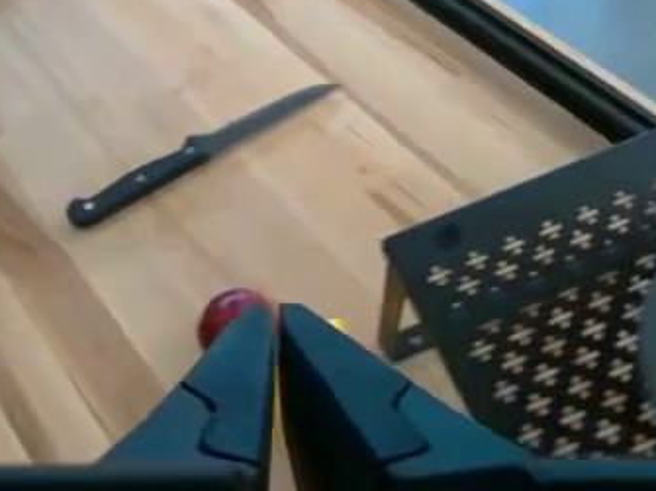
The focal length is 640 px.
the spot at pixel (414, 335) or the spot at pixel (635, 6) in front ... the spot at pixel (414, 335)
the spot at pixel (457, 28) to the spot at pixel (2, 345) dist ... 39.3cm
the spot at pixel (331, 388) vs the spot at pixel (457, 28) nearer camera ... the spot at pixel (331, 388)
